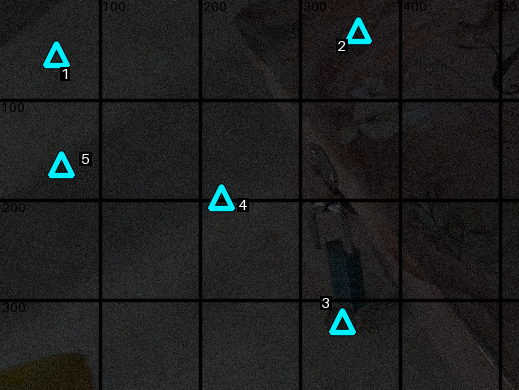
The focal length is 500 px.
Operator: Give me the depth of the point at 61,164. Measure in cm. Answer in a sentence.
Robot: Along the camera's viewing axis, the point at 61,164 is 39.5 centimeters out.
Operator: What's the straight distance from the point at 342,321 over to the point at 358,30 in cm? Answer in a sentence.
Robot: The point at 342,321 and the point at 358,30 sit about 13.3 centimeters from each other.
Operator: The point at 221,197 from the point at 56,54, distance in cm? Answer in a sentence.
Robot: A straight line from the point at 221,197 to the point at 56,54 would be 32.0 centimeters long.
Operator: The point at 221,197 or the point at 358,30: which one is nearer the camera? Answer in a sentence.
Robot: Of the point at 221,197 and the point at 358,30, the lower depth value goes to the point at 358,30.
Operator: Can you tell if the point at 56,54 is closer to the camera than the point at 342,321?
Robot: No
